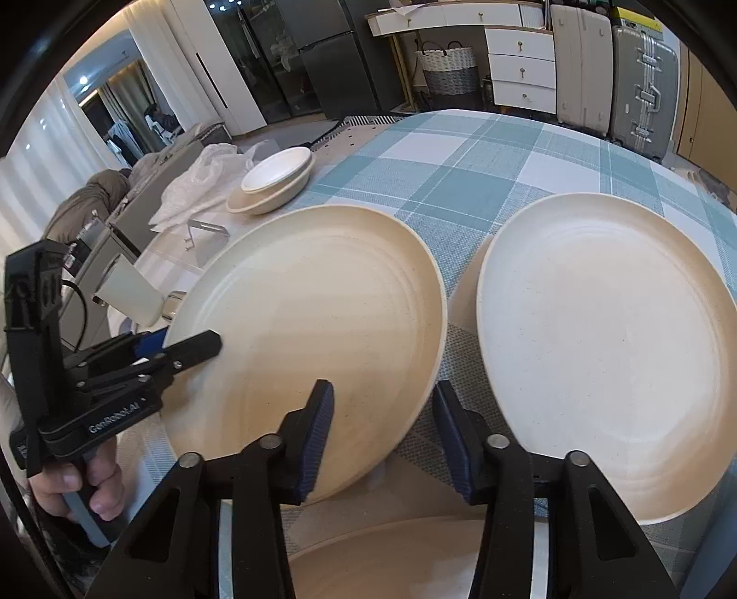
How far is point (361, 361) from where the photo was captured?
160 millimetres

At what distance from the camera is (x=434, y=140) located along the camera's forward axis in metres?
0.29

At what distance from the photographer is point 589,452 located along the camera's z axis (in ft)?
0.34

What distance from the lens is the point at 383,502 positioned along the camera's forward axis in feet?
0.40

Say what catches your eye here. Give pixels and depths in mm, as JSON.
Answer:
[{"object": "blue checked tablecloth", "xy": [484, 180], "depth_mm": 228}]

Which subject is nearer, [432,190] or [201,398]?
[201,398]

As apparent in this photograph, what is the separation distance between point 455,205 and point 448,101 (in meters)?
1.78

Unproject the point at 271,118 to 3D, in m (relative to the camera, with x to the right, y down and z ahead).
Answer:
(-1.165, -2.118, 2.268)

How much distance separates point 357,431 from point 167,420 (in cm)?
13.8

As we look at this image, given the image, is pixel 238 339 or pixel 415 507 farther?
pixel 238 339

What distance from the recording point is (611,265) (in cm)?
14.4

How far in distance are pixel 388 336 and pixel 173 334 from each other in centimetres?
17.2

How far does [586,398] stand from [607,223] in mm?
133

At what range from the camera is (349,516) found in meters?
0.12

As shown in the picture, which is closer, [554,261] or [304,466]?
[304,466]

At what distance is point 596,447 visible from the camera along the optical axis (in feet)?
0.34

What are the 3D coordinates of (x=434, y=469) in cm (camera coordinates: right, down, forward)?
(2.6, 7.4, 12.4)

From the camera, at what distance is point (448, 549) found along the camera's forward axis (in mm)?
82
